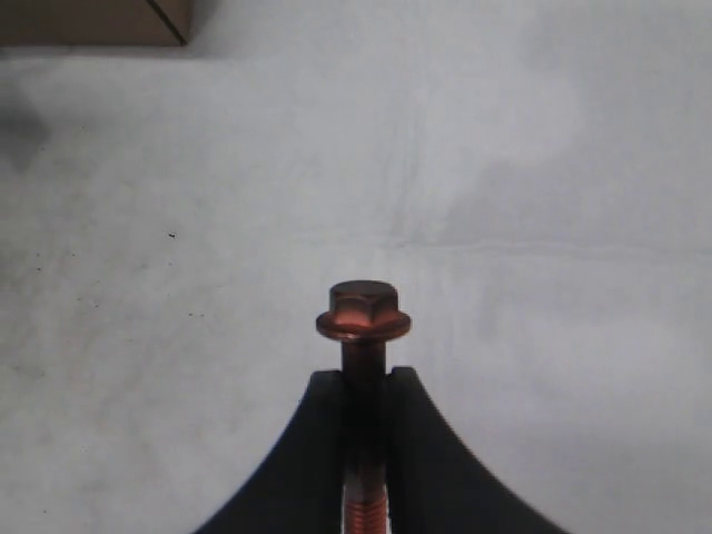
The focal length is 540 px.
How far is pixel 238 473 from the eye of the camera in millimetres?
252

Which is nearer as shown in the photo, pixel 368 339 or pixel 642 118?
pixel 368 339

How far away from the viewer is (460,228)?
25.7 centimetres

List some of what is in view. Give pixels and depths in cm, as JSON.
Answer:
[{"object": "copper-coloured bolt", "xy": [364, 317], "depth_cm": 9.8}]

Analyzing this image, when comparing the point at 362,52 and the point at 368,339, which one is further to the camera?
the point at 362,52

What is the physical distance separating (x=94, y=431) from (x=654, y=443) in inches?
10.09

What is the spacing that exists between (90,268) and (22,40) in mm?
118

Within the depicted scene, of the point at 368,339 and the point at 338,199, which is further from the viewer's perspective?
the point at 338,199

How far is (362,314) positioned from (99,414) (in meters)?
0.212

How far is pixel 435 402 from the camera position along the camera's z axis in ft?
0.821

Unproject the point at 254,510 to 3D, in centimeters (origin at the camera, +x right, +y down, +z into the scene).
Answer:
(-1.4, 3.4, 7.0)

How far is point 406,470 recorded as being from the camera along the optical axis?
0.079m

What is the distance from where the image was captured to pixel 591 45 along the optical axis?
26.2cm

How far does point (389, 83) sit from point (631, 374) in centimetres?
17.5

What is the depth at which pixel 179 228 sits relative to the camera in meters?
0.263

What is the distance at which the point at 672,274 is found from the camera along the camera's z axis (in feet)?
0.823

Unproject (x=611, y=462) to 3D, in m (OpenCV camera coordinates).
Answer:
(0.112, 0.098, 0.245)

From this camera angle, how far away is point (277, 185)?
263mm
